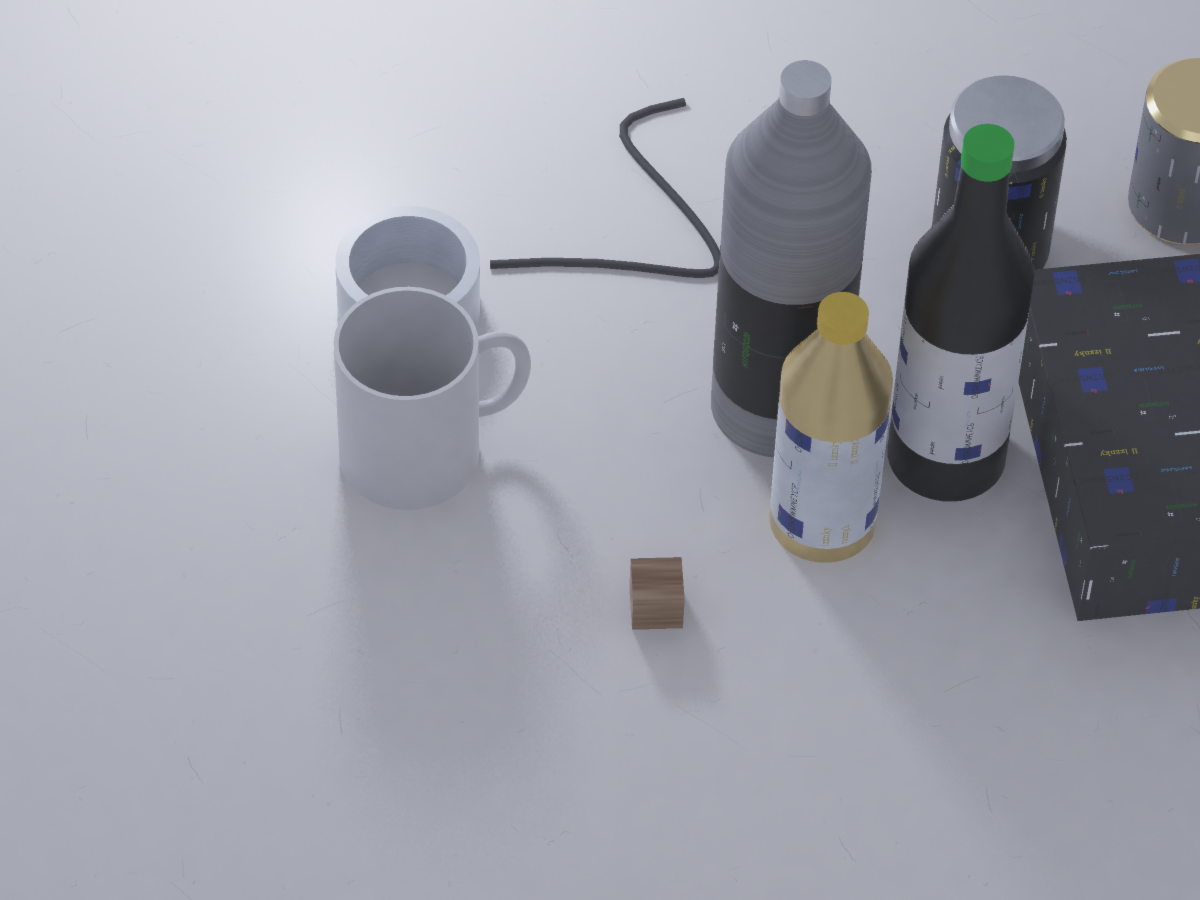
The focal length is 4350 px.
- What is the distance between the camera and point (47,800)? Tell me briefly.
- About 260 cm.
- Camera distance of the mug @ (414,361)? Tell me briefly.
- 276 cm or so.
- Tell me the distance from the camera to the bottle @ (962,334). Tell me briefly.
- 262 cm or so.
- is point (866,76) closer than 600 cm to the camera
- yes
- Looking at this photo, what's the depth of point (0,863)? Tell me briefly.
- I'd say 258 cm.
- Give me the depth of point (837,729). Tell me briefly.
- Approximately 265 cm.
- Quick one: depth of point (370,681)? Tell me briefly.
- It's roughly 266 cm from the lens.
